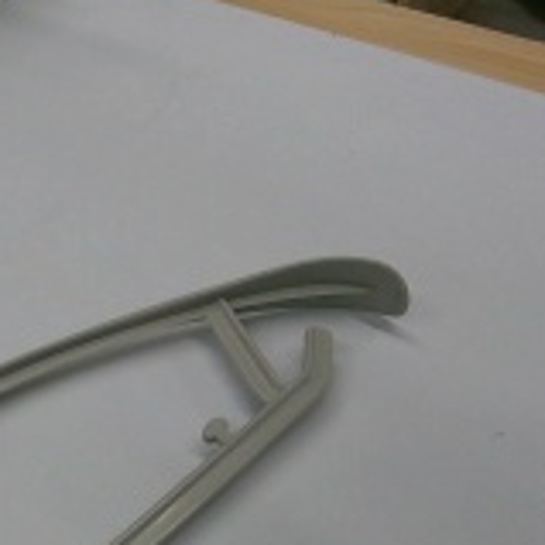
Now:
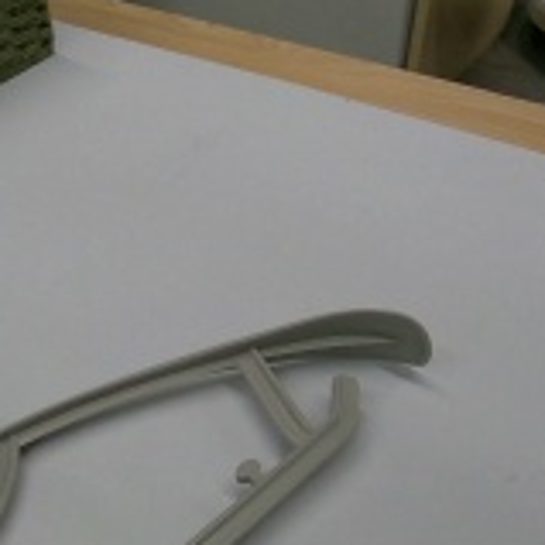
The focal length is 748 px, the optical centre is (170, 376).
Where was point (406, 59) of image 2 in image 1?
out of view
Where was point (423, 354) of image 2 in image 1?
[399, 304]
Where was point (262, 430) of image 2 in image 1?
[230, 385]
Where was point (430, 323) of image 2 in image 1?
[407, 272]
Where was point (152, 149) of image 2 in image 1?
[125, 87]
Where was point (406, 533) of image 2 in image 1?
[385, 492]
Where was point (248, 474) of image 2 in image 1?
[215, 434]
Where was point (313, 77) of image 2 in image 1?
[297, 11]
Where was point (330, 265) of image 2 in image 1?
[311, 211]
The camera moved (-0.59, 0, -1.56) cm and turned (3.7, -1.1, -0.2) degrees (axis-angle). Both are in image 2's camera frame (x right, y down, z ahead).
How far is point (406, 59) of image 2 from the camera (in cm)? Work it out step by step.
Match in image 1: out of view, so can't triangulate
Depth ~ 145.6 cm
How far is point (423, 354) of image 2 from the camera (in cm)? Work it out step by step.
Match in image 1: (399, 304)
Lens distortion: small
Without the rotation = (399, 304) rotated by (-3.7, 1.1, 0.2) degrees = (414, 353)
Shift in x = 414 - 423 = -9 px, too small to triangulate
Depth ~ 29.4 cm
